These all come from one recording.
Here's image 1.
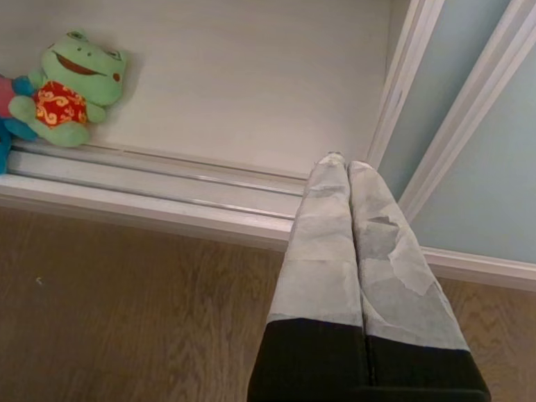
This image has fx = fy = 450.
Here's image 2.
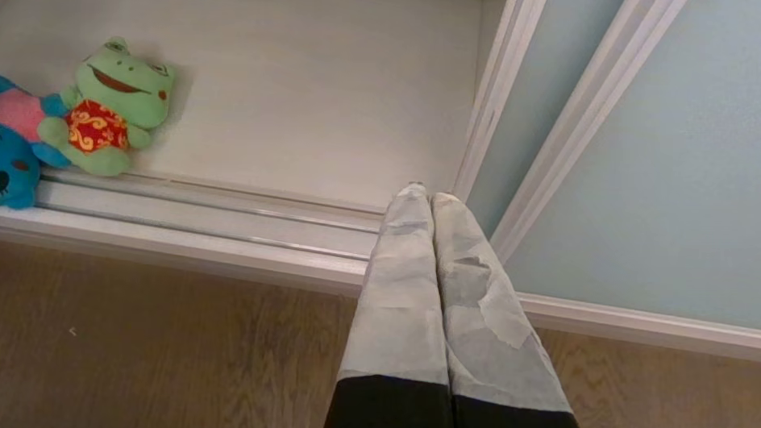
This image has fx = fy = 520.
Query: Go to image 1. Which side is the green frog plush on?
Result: Left.
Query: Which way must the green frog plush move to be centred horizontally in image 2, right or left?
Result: Right.
